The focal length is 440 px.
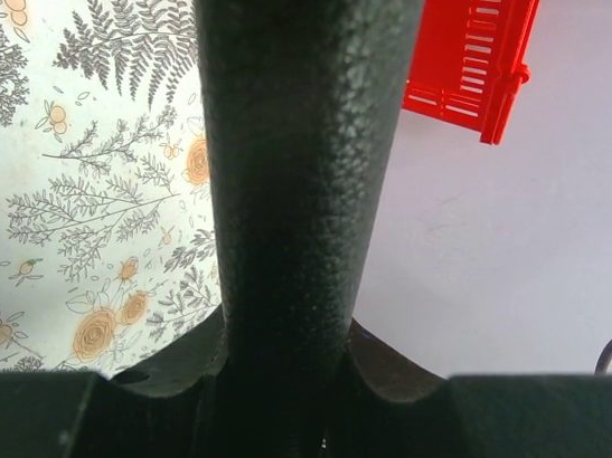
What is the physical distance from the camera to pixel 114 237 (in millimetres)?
319

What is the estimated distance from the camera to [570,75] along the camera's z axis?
0.627 meters

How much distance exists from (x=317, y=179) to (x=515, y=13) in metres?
0.381

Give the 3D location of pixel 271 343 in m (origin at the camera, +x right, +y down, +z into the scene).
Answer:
(-0.006, 0.021, 0.080)

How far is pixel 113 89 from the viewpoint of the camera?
11.21 inches

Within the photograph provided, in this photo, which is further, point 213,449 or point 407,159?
point 407,159

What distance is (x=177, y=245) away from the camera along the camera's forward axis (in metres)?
0.395

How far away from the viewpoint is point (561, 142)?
2.142ft

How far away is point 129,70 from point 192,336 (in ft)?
0.837

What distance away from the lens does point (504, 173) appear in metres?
0.690

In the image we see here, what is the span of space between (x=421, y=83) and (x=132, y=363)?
0.429m

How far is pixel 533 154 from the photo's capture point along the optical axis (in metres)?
0.669

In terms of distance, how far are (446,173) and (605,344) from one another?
367 millimetres

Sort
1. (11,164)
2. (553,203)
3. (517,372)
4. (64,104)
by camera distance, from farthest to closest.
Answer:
(517,372) → (553,203) → (64,104) → (11,164)

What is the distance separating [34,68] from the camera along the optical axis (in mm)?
232

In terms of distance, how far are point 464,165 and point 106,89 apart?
1.866ft

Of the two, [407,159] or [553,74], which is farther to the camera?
[407,159]

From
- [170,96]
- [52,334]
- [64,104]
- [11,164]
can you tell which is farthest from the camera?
[170,96]

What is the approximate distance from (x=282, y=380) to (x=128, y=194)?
27.4 cm

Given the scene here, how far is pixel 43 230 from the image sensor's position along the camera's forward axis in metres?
0.261

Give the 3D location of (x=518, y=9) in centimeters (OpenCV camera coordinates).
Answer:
(16.9, -17.5, 35.8)

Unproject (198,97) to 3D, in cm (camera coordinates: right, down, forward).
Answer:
(-9.1, -11.1, 36.9)

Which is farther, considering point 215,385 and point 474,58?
point 474,58
